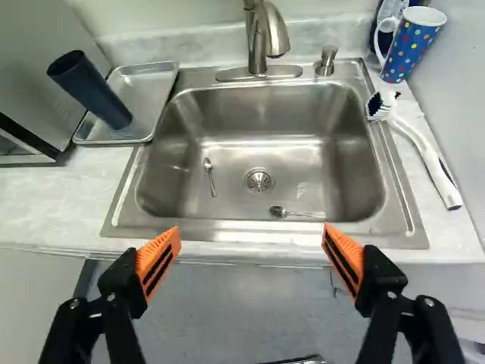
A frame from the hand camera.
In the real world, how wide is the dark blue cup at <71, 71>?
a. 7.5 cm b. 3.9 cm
a

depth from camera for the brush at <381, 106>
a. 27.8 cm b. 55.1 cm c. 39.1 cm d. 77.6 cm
c

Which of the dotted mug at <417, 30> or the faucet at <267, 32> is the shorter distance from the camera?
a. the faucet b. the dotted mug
a

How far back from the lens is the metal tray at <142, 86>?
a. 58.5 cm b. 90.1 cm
a

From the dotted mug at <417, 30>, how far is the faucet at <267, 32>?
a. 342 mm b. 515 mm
a

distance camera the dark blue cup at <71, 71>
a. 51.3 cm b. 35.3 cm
b

